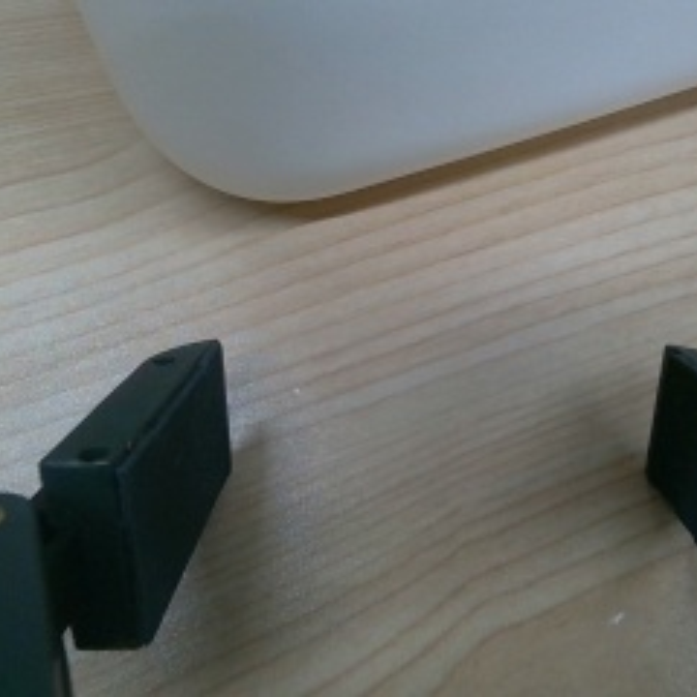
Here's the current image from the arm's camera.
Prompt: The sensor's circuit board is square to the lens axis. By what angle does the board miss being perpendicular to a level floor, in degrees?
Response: 62

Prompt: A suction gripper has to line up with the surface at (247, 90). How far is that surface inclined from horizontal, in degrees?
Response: 87

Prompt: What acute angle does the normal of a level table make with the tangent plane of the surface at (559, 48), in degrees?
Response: 2

